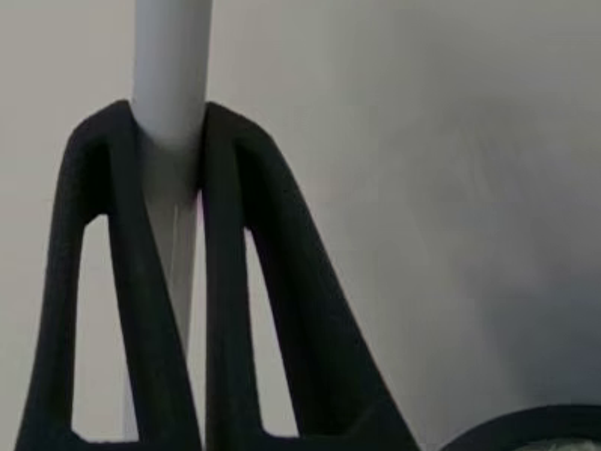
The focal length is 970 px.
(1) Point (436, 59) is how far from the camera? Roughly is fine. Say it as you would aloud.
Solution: Eighteen centimetres.
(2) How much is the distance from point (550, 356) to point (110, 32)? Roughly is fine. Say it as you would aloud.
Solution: Eleven centimetres.
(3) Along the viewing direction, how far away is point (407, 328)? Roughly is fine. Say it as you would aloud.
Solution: Twenty centimetres.
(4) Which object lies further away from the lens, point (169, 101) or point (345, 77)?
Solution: Point (345, 77).
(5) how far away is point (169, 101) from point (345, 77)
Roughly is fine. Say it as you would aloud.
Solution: Eight centimetres.
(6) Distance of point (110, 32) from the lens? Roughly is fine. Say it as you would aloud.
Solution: Twenty centimetres.
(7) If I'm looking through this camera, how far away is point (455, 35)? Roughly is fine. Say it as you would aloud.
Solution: Eighteen centimetres.
